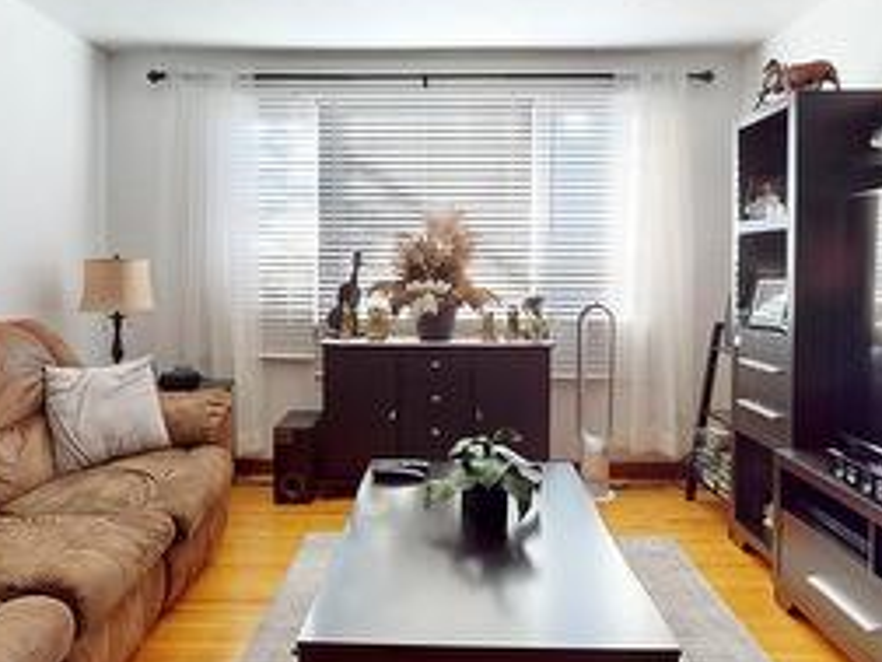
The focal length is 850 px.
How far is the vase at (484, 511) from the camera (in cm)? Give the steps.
Edges: (484, 486), (484, 546)
Physical size ~ 16.7 cm
Size in the image = 546 - 486 = 60 px
Distance from the camera = focal length * physical size / size in the image = 850 * 16.7 / 60 = 236.6 cm
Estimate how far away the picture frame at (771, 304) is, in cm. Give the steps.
Edges: (769, 277), (769, 329)
Physical size ~ 21.0 cm
Size in the image = 329 - 277 = 52 px
Distance from the camera = focal length * physical size / size in the image = 850 * 21.0 / 52 = 343.3 cm
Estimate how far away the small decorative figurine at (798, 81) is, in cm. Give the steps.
Edges: (756, 97), (841, 79)
Physical size ~ 33.5 cm
Size in the image = sqrt((841 - 756)**2 + (97 - 79)**2) = 87 px
Distance from the camera = focal length * physical size / size in the image = 850 * 33.5 / 87 = 327.3 cm
